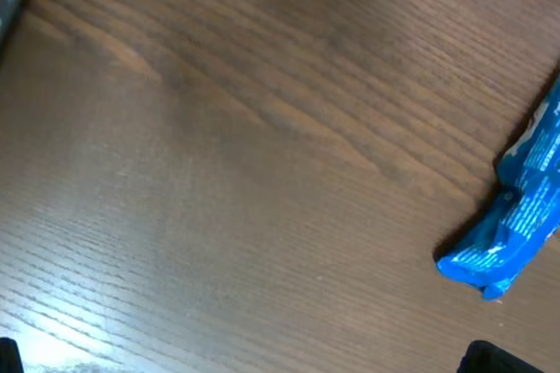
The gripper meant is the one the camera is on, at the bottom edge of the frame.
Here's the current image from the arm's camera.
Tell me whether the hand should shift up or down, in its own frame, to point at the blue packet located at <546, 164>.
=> down
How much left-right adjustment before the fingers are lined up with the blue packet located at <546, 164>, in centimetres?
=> right 20.4
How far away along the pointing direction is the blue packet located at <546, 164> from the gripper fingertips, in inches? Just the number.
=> 8.2
